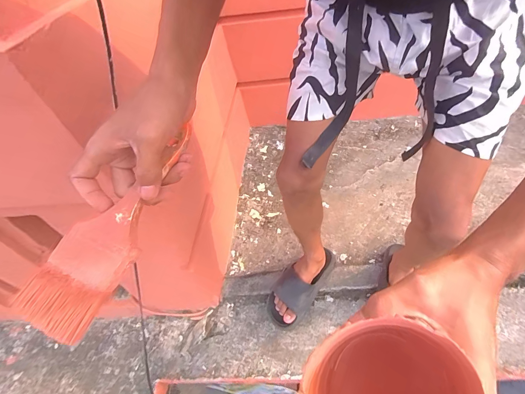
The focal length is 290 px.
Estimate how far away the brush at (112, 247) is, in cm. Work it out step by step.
Edges: (190, 126), (30, 323)
Physical size across the view ≈ 23.1 cm
Size in the image = √((190 − 30)² + (323 − 126)²) = 254 px
Distance = focal length × physical size ÷ size in the image = 290 × 23.1 ÷ 254 = 26.4 cm
